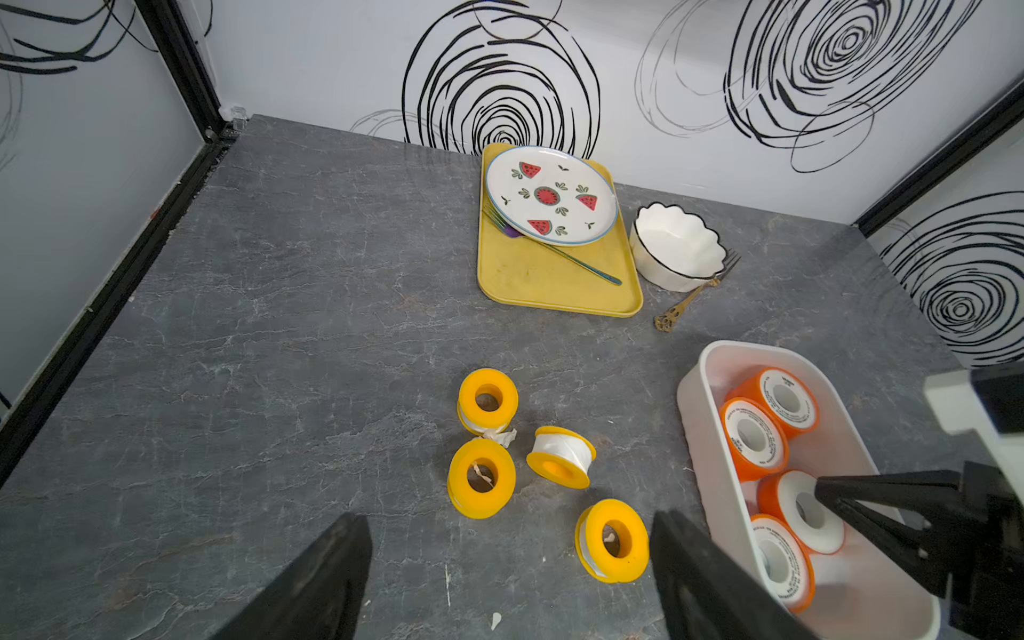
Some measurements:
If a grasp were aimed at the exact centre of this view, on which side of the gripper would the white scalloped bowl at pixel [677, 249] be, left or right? right
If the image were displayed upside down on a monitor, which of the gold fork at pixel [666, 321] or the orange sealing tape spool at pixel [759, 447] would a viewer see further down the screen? the gold fork
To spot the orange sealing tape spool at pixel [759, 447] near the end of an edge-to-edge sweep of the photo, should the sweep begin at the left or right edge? left
